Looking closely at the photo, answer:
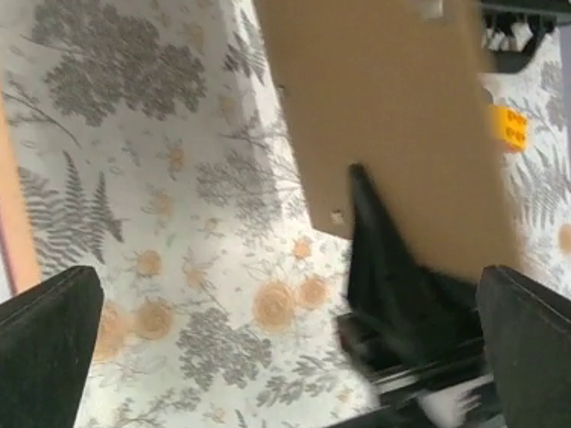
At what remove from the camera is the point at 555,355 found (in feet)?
0.346

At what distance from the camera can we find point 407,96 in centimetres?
27.7

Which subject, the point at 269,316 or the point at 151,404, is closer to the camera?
the point at 151,404

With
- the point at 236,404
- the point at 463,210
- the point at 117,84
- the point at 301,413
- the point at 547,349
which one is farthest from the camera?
the point at 301,413

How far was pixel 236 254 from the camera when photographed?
50.5 centimetres

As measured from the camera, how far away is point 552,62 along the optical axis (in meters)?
0.809

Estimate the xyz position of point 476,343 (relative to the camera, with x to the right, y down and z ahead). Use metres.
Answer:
(0.080, 0.054, 0.272)

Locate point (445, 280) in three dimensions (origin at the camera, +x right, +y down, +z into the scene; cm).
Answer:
(7.1, 2.9, 29.0)

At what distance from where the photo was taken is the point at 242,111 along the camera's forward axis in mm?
513

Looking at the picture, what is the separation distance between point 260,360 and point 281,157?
16.3cm

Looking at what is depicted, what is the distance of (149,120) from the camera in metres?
0.462

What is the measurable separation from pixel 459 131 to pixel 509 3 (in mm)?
476

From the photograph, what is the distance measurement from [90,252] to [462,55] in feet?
0.954

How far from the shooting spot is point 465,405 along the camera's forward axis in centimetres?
26.9

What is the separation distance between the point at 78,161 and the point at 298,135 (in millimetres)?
145

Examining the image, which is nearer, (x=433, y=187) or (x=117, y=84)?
(x=433, y=187)

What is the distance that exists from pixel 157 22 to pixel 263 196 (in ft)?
0.510

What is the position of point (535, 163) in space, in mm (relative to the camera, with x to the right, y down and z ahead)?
(302, -62, 777)

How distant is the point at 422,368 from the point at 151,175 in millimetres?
261

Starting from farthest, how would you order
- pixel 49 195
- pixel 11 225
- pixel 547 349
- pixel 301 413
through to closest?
pixel 301 413
pixel 49 195
pixel 11 225
pixel 547 349

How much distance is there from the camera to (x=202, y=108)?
1.607 ft

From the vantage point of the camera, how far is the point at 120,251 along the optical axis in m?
0.447

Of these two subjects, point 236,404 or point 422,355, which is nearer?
point 422,355
